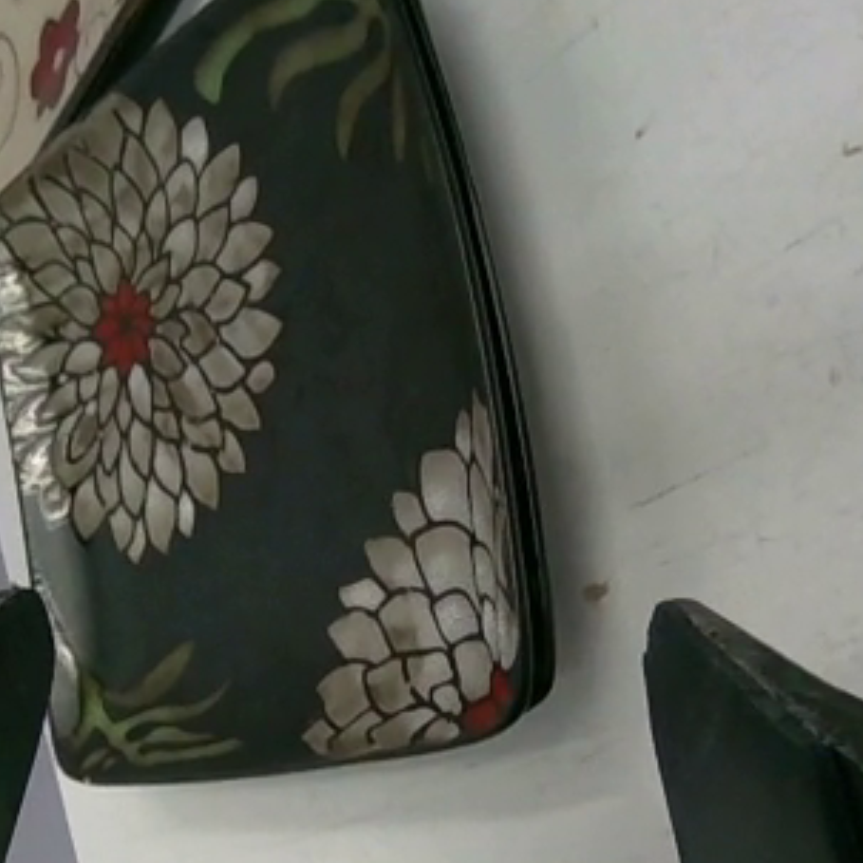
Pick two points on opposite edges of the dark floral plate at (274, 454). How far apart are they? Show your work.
Actual size ≈ 19.2 cm
Edges: (202, 10), (318, 765)
Size in pixels = √((318 − 202)² + (765 − 10)²) = 764 px
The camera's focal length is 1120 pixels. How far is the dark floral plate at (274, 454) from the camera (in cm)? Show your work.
Distance from the camera = focal length × actual size ÷ size in pixels = 1120 × 19.2 ÷ 764 = 28.1 cm
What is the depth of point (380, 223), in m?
0.26
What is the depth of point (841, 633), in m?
0.22
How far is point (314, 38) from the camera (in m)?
0.27
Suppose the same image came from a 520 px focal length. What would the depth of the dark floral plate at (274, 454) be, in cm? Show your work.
Distance from the camera = focal length × actual size ÷ size in pixels = 520 × 19.2 ÷ 764 = 13.1 cm
